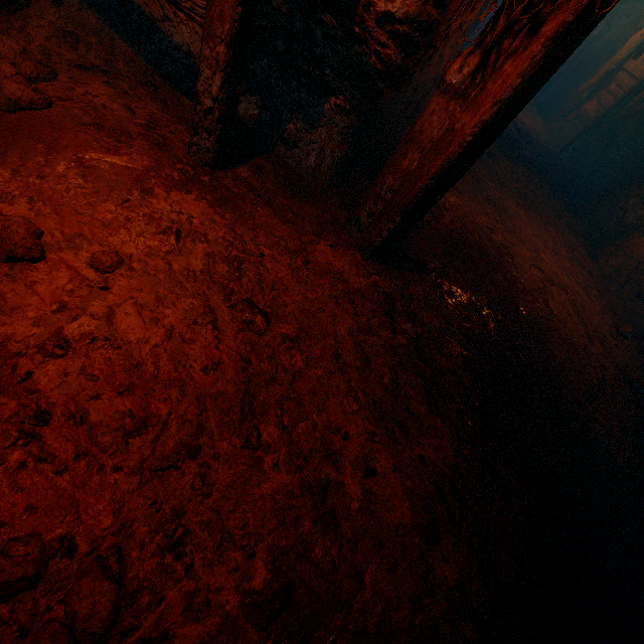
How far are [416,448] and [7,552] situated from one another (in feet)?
6.74

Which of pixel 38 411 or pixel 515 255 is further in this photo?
pixel 515 255

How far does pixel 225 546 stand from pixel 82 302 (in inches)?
56.7

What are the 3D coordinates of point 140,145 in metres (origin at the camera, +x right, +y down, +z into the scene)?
(-1.30, -1.26, 2.30)

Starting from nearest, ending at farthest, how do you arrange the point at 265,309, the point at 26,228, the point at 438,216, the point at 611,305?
the point at 26,228, the point at 265,309, the point at 438,216, the point at 611,305

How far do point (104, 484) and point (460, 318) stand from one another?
3.20m

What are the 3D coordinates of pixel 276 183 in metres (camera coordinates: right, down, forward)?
(-0.44, -1.33, 3.11)

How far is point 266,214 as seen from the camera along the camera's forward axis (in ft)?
9.08

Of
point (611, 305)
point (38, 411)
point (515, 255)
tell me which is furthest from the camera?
point (611, 305)

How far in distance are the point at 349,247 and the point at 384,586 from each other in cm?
238

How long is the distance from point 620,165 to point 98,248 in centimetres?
1158

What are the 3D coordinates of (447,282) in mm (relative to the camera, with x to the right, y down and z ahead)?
(1375, -436, 3533)

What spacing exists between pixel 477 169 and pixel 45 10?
19.0 feet

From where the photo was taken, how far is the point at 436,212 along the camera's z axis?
3.93 m

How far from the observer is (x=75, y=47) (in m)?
2.65

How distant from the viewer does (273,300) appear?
7.79 ft

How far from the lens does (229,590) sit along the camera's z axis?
1471 mm

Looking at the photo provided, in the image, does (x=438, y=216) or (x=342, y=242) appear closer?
(x=342, y=242)

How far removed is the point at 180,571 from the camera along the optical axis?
1456 millimetres

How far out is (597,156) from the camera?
30.8ft

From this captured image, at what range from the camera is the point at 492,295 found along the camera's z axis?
3729 millimetres

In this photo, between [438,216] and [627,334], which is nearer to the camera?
[438,216]

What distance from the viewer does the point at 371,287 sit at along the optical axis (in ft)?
9.21
